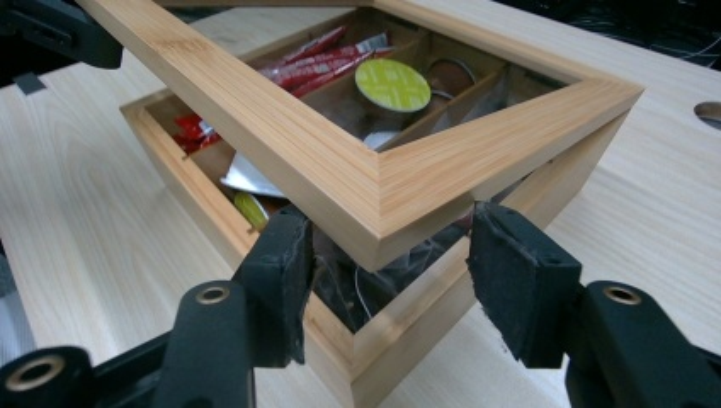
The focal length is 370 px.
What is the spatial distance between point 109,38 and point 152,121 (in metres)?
0.053

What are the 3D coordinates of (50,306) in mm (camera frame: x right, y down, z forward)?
(-192, 64, 228)

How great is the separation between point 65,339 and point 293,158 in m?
0.216

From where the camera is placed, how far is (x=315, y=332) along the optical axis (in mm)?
139

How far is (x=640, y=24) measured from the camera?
1.497m

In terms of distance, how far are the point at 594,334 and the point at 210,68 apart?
142mm

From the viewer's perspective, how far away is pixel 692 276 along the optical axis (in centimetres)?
22.9

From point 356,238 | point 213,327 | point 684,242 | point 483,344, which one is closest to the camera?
point 213,327

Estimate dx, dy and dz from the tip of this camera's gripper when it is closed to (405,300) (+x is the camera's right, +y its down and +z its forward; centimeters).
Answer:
(0.9, 3.1, 3.3)

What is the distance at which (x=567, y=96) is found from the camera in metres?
0.190

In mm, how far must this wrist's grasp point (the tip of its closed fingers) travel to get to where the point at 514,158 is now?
49

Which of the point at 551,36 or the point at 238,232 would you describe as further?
the point at 551,36

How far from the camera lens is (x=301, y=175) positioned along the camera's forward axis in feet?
0.294

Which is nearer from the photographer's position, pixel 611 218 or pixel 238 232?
pixel 238 232

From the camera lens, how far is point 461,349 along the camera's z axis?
20.4 centimetres

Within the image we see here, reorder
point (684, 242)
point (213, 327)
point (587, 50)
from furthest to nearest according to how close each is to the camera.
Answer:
point (587, 50) > point (684, 242) > point (213, 327)

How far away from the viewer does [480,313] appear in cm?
21.7

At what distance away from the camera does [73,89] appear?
0.395 metres

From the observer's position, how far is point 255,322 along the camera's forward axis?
69mm

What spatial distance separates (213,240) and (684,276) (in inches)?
11.67

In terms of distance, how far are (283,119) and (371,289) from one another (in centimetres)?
11.4

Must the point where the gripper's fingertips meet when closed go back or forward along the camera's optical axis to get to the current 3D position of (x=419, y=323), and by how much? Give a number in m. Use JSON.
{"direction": "forward", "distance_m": 0.035}

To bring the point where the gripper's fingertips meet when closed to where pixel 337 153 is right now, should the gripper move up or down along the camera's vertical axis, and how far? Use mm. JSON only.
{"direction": "up", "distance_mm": 20}

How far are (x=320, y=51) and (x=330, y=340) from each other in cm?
22.5

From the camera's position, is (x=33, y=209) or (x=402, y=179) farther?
(x=33, y=209)

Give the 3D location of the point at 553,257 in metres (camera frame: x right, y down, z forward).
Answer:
(0.037, 0.010, 0.070)

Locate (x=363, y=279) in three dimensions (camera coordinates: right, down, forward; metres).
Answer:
(0.002, 0.040, 0.196)
